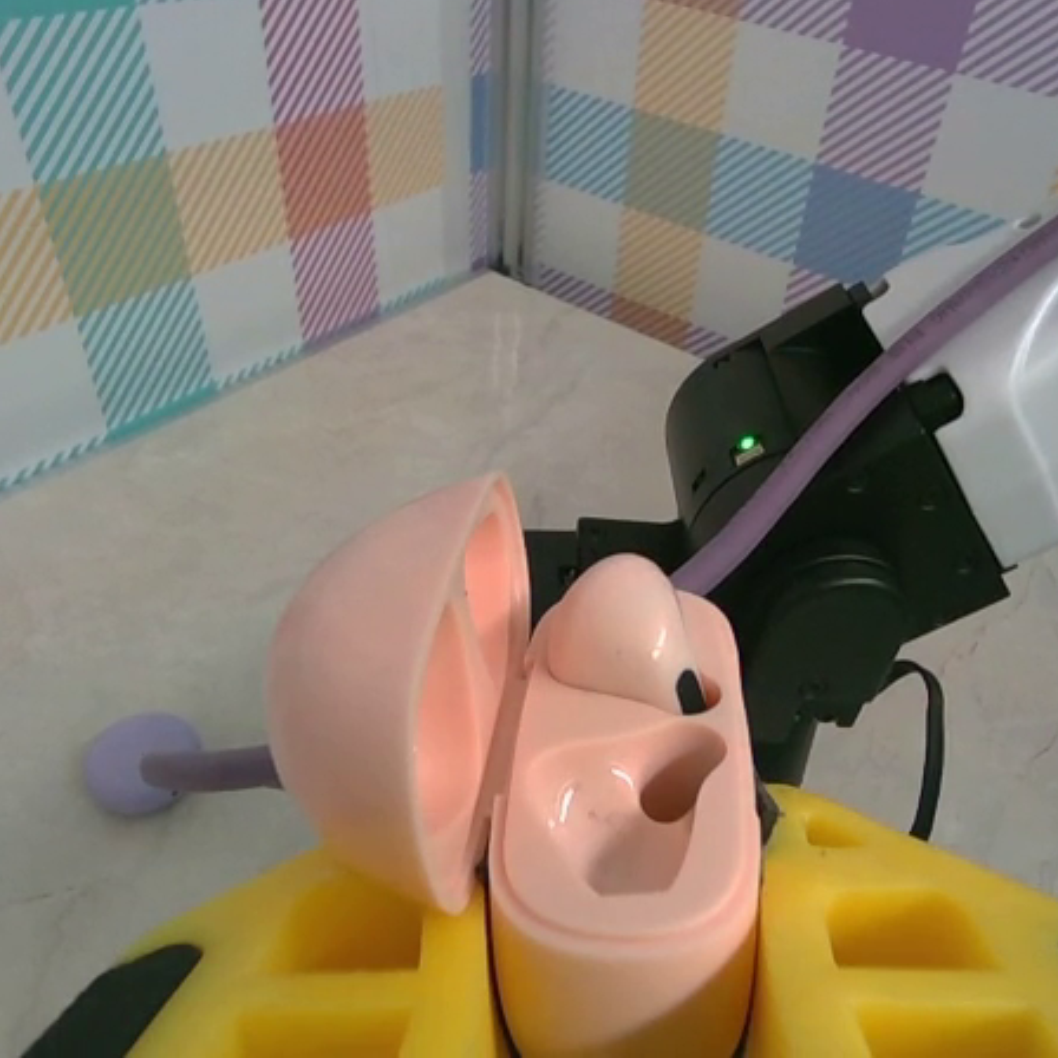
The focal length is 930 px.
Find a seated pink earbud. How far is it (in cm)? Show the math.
Pixel: (617, 638)
Opposite edges: (553, 608), (688, 642)
Apparent span = sqrt((688 - 553)^2 + (642 - 608)^2) = 139 px
Actual span: about 1.3 cm
Distance = focal length * actual span / apparent span = 930 * 1.3 / 139 = 8.7 cm
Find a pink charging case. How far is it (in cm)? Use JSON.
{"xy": [612, 922], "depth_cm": 6.1}
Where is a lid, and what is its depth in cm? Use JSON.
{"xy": [402, 643], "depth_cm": 6.3}
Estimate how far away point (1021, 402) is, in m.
0.19
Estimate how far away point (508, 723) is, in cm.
8.2
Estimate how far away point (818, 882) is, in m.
0.07
